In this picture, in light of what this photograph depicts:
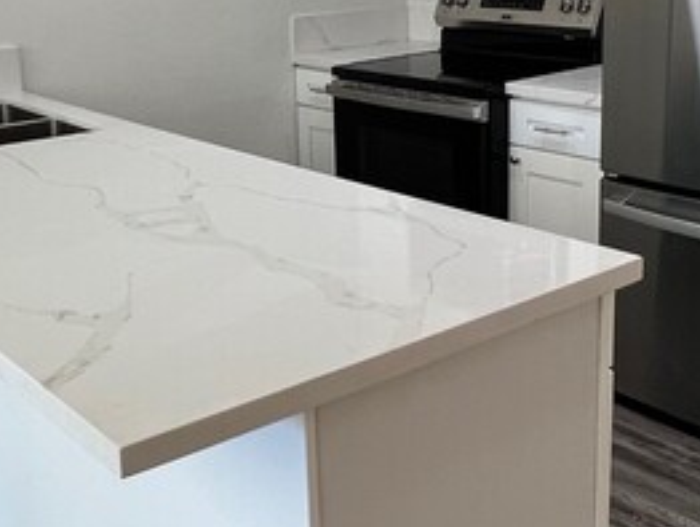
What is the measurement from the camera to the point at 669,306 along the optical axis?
2929 millimetres

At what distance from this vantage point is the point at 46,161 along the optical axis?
231cm

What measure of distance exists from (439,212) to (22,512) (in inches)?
43.3

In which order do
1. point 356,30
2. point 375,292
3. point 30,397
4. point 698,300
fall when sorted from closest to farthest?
point 30,397 < point 375,292 < point 698,300 < point 356,30

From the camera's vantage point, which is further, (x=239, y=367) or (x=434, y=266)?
(x=434, y=266)

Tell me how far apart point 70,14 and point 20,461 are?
5.75 ft

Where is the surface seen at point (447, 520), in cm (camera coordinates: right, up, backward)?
(13, -35, -151)

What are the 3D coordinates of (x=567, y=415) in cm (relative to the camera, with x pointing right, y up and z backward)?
(33, -23, -165)

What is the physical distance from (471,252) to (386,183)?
2.05 meters

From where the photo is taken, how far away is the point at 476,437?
4.97 ft

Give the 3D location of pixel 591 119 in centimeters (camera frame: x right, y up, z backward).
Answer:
(69, 41, -306)

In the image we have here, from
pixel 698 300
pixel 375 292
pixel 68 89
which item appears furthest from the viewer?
pixel 68 89

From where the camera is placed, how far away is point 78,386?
120 centimetres

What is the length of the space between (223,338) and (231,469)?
22cm

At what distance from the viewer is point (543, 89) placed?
125 inches

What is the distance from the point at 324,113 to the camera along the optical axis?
13.0ft

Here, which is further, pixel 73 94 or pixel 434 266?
pixel 73 94

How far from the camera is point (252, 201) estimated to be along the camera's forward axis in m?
1.94

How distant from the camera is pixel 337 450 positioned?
4.37 ft

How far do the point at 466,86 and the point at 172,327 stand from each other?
6.98 feet

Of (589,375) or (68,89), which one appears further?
(68,89)

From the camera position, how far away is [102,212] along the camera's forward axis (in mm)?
1908

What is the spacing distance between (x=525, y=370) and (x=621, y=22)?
1576 millimetres
